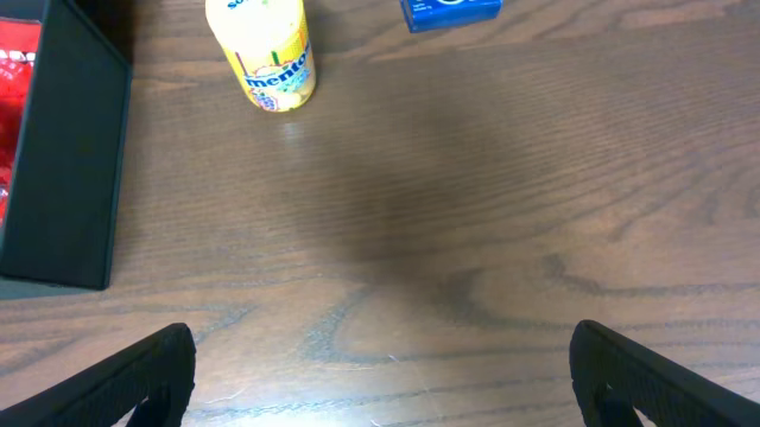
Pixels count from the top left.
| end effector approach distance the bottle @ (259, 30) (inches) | 6.7 |
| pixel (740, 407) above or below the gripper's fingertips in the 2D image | below |
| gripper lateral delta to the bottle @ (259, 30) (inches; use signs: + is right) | -2.7 |
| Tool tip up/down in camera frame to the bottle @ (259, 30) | up |
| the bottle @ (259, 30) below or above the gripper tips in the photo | above |
